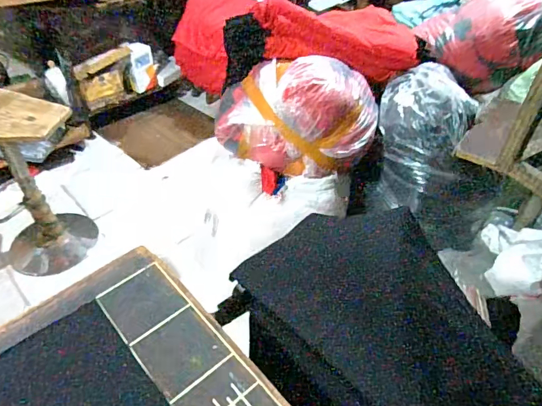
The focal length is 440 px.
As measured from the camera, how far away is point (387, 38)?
1.456 meters

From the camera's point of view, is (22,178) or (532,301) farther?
(22,178)

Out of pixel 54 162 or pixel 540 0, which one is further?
pixel 54 162

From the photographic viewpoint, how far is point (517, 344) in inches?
48.29

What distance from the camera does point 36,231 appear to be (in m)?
1.919

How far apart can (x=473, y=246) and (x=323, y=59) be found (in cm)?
73.7

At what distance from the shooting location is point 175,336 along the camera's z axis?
594mm

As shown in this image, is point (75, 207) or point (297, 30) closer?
point (297, 30)

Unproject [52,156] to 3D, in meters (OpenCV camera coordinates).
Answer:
(-1.158, -0.245, 2.296)

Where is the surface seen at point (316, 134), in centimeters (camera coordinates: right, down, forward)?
(13.0, -19.7, 125.7)

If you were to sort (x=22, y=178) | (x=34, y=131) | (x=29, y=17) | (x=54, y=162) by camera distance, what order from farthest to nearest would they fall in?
(x=54, y=162)
(x=29, y=17)
(x=22, y=178)
(x=34, y=131)

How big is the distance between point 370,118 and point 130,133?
1753 mm

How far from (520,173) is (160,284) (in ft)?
3.003

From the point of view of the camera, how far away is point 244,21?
1352 millimetres

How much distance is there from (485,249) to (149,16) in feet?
6.922

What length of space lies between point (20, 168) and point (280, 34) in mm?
1123

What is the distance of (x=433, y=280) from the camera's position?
2.481ft

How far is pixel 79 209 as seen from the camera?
214.9cm

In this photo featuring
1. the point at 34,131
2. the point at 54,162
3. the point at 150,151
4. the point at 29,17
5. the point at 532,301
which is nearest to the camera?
the point at 532,301

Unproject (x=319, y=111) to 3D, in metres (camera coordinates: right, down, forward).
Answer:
(0.135, -0.256, 1.227)

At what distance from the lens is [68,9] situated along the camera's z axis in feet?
6.982

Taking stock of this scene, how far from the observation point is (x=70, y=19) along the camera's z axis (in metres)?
2.160

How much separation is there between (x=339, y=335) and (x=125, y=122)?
2285 mm
